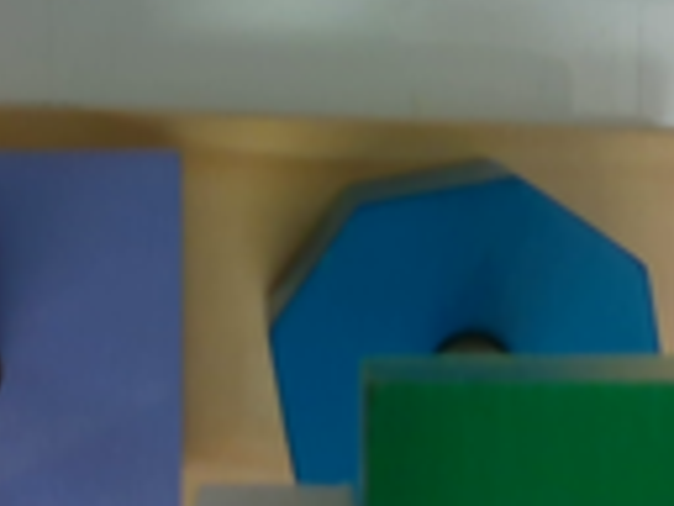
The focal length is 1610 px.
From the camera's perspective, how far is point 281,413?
0.949ft

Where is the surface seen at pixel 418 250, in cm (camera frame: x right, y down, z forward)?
(1.4, 0.0, 28.5)

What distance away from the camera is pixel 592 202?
1.054 ft

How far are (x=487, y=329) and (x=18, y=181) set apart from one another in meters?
0.086

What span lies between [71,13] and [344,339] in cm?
9.1

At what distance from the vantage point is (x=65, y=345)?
285mm

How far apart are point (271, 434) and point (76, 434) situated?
4.7 cm

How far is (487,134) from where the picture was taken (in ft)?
1.048

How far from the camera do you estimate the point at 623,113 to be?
33.1 centimetres

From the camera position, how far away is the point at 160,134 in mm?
316

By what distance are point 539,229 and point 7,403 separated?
0.098 m

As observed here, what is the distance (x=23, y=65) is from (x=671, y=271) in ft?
0.446

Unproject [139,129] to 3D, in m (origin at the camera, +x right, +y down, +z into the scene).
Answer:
(-0.039, -0.024, 0.317)

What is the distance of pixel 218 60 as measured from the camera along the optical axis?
324mm

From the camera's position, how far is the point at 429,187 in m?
0.291

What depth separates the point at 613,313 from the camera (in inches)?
11.38

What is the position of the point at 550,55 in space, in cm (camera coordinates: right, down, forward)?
(4.4, -4.0, 32.8)
